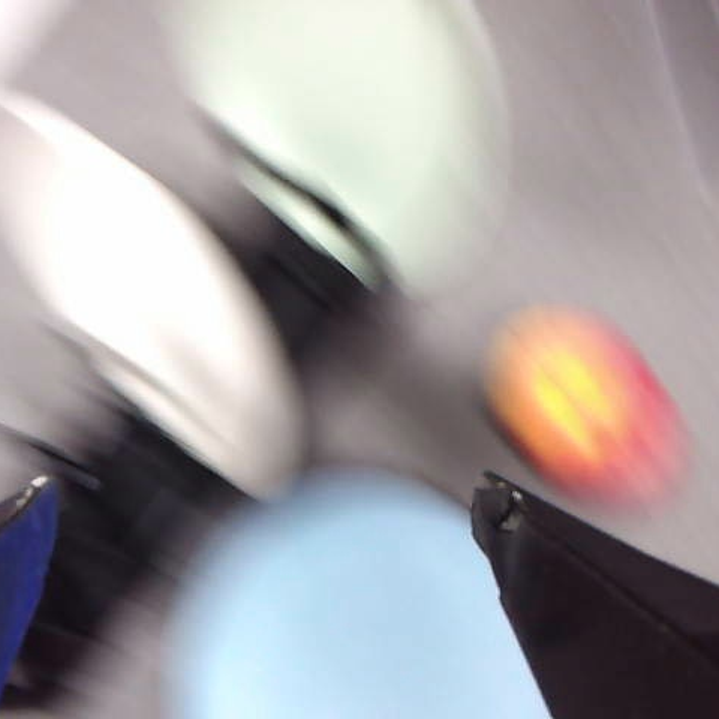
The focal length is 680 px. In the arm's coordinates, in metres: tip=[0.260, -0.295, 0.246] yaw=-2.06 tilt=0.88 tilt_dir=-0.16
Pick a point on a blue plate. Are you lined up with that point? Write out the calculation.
Blue plate: at (354, 607)
Where the gripper would land if lowered straight down: (455, 618)
Gap right in the picture ≈ -0.049 m
Gap up in the picture ≈ 0.008 m
Picture right, in the arm's axes = (cos(yaw), sin(yaw)) = (cos(-2.06), sin(-2.06)) = (-0.470, -0.883)
Picture up, in the arm's axes = (-sin(yaw), cos(yaw)) = (0.883, -0.470)
Move = gap right × picture right + gap up × picture up = -0.049 × (-0.470, -0.883) + 0.008 × (0.883, -0.470) = (0.030, 0.040) m
New position = tip + move = (0.260, -0.295) + (0.030, 0.040) = (0.290, -0.255) m
Length of the move = √(0.030² + 0.040²) = 0.050 m
Lined up (within 0.02 m)? 0.050 ≥ 0.02, so no
